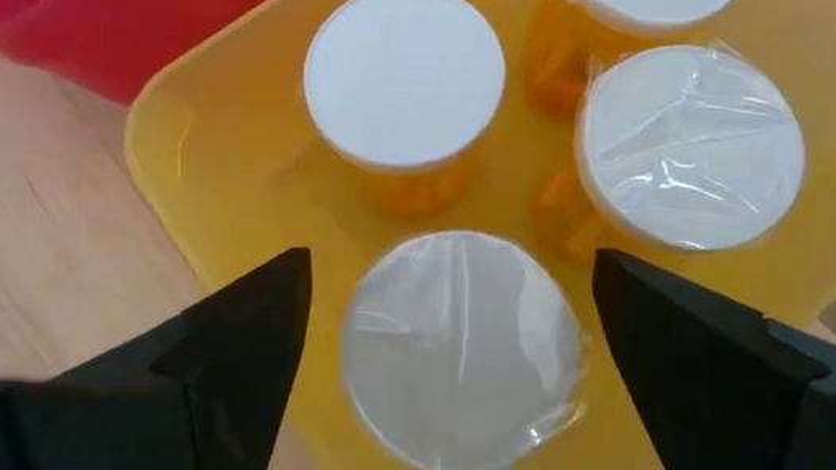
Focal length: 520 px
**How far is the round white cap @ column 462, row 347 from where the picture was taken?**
0.10 m

